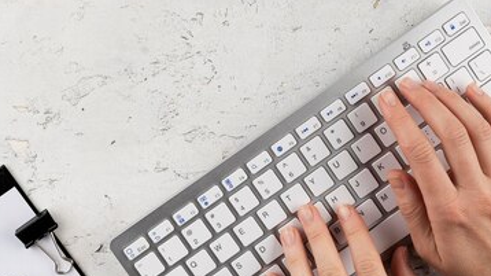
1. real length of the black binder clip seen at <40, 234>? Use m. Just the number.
0.043
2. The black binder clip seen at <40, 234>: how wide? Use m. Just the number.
0.026
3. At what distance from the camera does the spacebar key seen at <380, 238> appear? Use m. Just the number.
0.802
